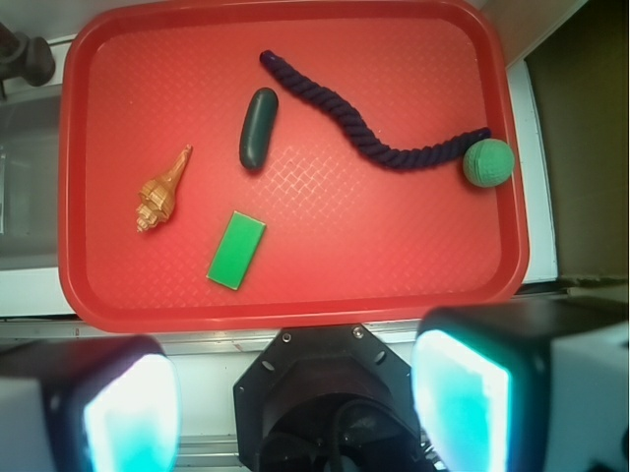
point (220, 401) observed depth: 27 centimetres
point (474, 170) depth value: 27 centimetres
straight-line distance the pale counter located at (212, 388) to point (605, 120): 40 centimetres
